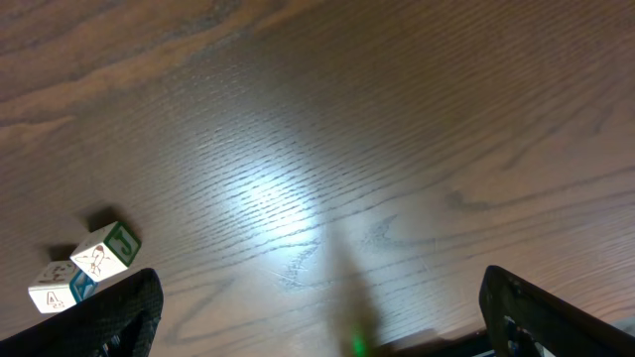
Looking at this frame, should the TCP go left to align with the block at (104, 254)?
yes
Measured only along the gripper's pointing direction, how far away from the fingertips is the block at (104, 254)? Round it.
12 cm more.
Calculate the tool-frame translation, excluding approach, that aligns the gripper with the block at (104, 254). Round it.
Move 16 cm to the left and 8 cm down.
